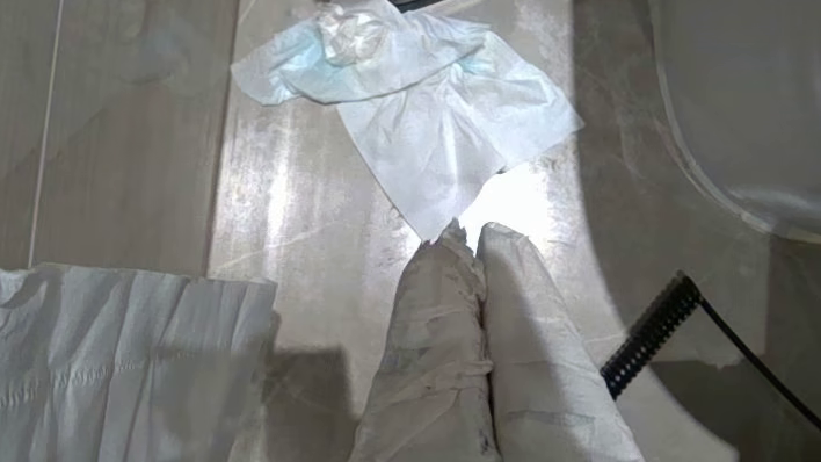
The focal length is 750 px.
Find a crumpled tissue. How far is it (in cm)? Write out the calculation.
Location: (412, 107)
Endpoints: (359, 154), (468, 20)
Size in pixels = √((468 − 359)² + (154 − 20)²) = 173 px
Real size ≈ 13.9 cm
Distance from the camera = focal length × real size / size in pixels = 750 × 13.9 / 173 = 60.3 cm
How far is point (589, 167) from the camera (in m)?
0.618
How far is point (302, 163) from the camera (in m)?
0.616
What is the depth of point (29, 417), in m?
0.143
